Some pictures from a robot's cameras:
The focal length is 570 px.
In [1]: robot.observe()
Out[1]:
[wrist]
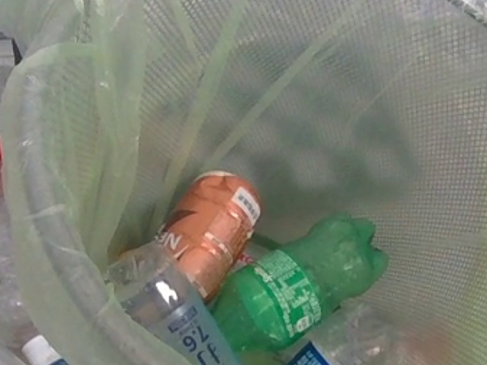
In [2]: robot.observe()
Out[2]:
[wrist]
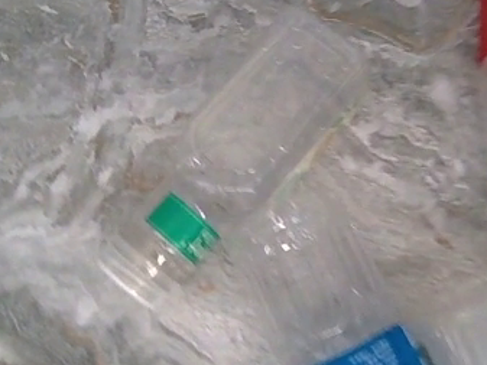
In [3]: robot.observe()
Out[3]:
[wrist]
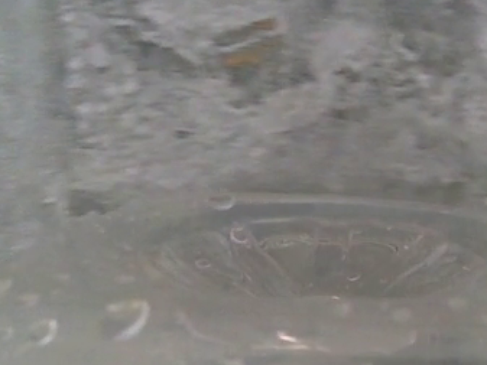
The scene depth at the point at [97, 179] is 0.10 meters.
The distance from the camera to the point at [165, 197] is 0.10 meters.
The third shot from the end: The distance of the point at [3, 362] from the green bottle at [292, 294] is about 0.18 meters.
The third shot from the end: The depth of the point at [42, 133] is 0.18 meters.
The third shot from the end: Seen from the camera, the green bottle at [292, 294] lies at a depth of 0.37 meters.
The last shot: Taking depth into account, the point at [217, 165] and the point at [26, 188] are 0.03 meters apart.
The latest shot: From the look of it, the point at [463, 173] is 0.09 meters from the camera.
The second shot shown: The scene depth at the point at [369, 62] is 0.34 meters.
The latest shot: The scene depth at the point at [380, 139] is 0.09 meters.
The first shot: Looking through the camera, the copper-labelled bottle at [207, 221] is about 0.38 meters away.
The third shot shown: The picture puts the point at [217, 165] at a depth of 0.09 meters.
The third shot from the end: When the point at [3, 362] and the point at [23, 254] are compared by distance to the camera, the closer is the point at [23, 254].
